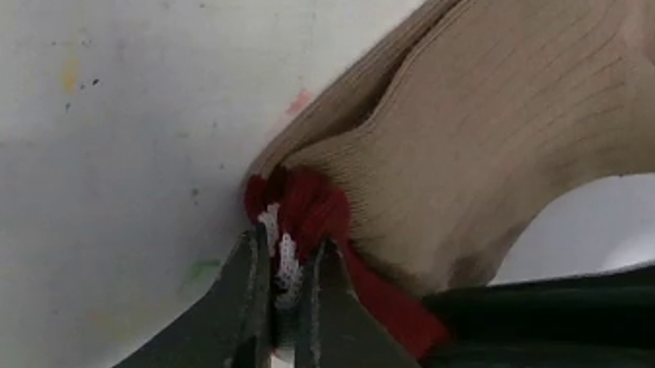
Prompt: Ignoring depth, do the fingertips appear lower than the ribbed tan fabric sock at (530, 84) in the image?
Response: Yes.

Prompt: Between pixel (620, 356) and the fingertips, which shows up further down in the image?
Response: In the image, pixel (620, 356) appears further down.

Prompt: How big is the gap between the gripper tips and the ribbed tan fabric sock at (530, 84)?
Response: 76mm in a straight line.

